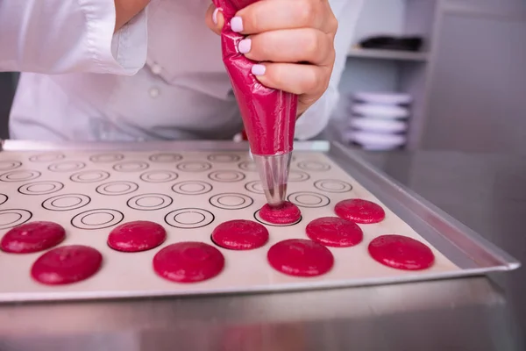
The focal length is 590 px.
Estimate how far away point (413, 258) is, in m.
0.386
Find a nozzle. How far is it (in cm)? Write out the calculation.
Location: (273, 176)
Edges: (272, 155), (276, 206)
Apparent size = sqrt((276 - 272)**2 + (206 - 155)**2) = 51 px
True size ~ 3.8 cm
Distance = focal length * true size / apparent size = 590 * 3.8 / 51 = 44.0 cm
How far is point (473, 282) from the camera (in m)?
0.381
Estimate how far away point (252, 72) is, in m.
0.403
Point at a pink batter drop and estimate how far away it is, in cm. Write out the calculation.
Location: (67, 265)
Edges: (31, 272), (102, 257)
Apparent size = sqrt((102 - 31)**2 + (272 - 257)**2) = 73 px
True size ~ 4.5 cm
Distance = focal length * true size / apparent size = 590 * 4.5 / 73 = 36.4 cm
